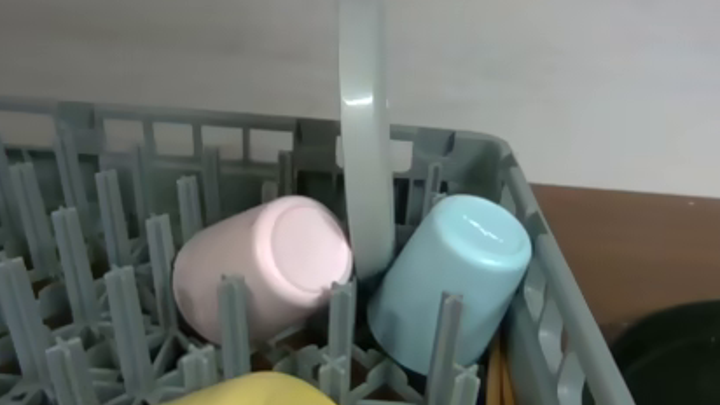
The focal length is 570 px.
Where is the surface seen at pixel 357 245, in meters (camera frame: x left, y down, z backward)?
(0.001, 0.022, -0.292)

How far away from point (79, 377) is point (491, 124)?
1.576 feet

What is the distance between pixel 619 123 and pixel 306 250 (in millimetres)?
448

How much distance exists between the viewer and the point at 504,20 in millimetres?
558

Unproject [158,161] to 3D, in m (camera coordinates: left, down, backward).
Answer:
(0.153, -0.030, -0.444)

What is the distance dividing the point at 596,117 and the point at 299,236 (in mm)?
431

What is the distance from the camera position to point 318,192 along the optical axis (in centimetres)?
47.7

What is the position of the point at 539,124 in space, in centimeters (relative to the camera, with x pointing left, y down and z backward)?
(-19.0, -8.2, -60.0)

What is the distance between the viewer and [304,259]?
27.4 centimetres

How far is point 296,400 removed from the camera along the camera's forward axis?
168 millimetres

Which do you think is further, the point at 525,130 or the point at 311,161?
the point at 525,130

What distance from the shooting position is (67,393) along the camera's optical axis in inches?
8.86

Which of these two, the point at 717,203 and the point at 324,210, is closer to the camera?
the point at 324,210

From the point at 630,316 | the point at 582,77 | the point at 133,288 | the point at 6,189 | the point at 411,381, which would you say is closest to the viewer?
the point at 133,288

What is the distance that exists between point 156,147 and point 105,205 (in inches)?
2.95

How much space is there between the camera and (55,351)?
0.215m

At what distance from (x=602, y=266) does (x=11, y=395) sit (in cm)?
42.8

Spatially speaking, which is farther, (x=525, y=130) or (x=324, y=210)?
(x=525, y=130)

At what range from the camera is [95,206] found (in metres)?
0.458

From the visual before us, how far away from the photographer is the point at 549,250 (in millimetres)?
296

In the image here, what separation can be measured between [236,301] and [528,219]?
174 mm

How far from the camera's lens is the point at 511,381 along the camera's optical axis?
0.302 m

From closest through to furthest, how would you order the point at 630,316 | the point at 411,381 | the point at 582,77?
the point at 411,381, the point at 630,316, the point at 582,77
